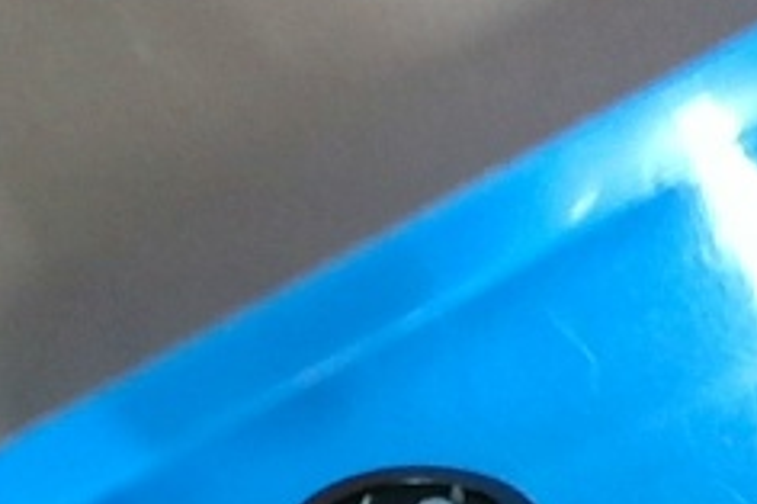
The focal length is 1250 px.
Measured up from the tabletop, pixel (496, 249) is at 3 centimetres.
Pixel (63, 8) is 0 centimetres above the tabletop.
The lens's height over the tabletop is 20 centimetres.
